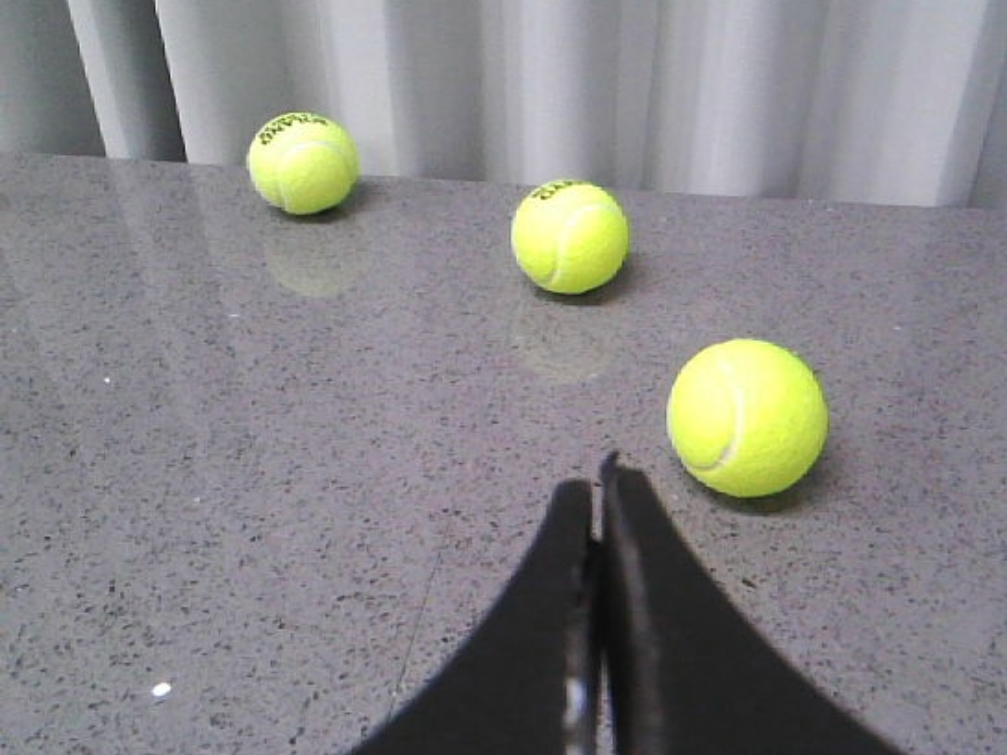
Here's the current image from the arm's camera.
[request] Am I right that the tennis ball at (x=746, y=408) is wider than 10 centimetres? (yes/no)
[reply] No.
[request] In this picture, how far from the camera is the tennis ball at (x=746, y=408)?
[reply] 36.6 centimetres.
